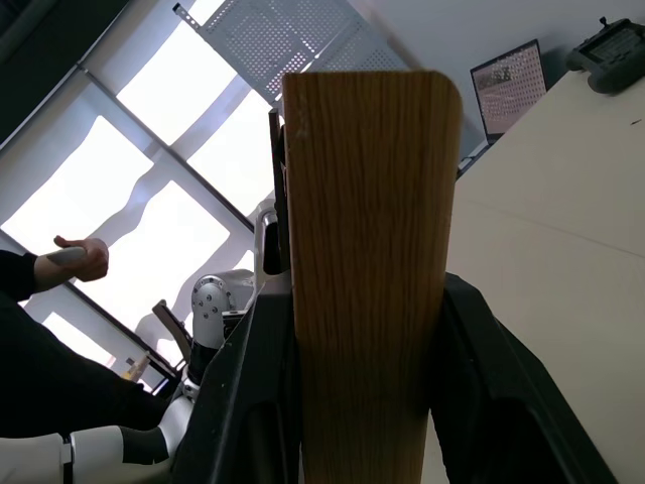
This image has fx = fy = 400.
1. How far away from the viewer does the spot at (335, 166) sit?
6.5 centimeters
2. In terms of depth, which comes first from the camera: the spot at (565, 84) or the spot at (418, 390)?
The spot at (418, 390)
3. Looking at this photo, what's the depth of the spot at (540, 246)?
40.1 centimeters
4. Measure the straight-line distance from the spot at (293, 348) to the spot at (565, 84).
73.9 centimeters
